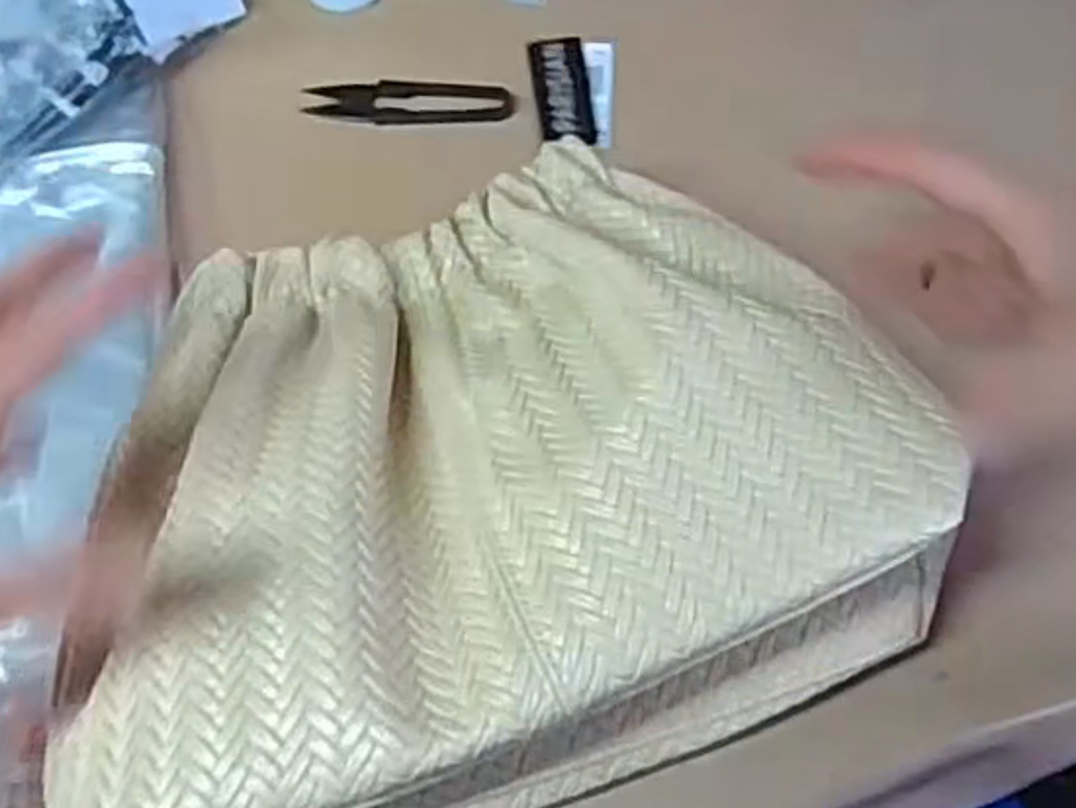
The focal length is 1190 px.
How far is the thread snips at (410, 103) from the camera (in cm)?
57.5
